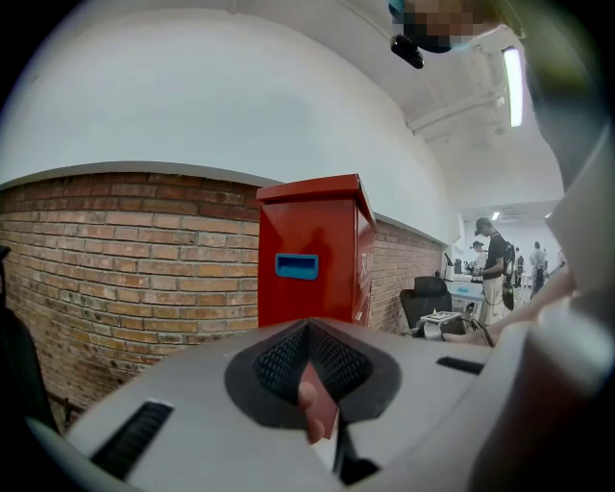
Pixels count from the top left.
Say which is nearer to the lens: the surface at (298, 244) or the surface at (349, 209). The surface at (349, 209).
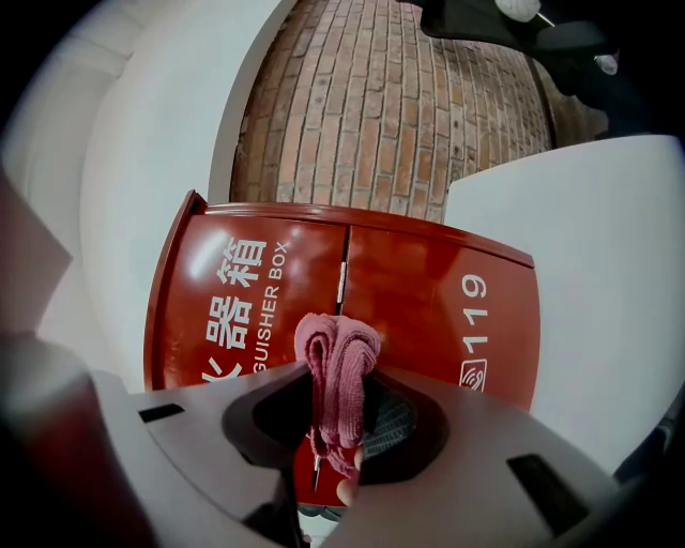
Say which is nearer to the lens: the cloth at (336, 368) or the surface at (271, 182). The cloth at (336, 368).
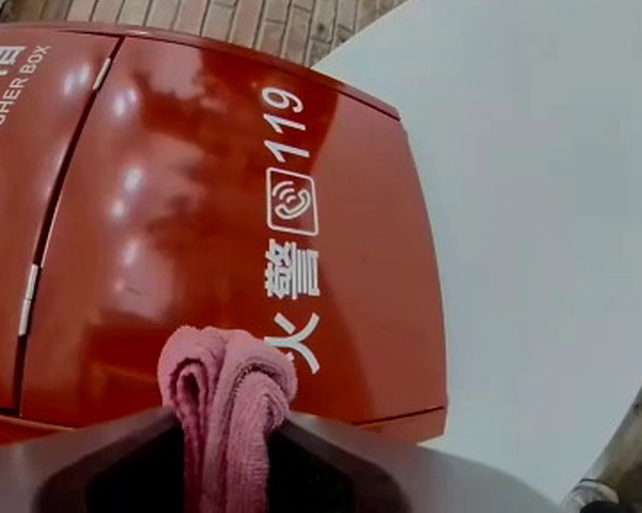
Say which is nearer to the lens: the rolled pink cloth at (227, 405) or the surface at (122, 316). The rolled pink cloth at (227, 405).
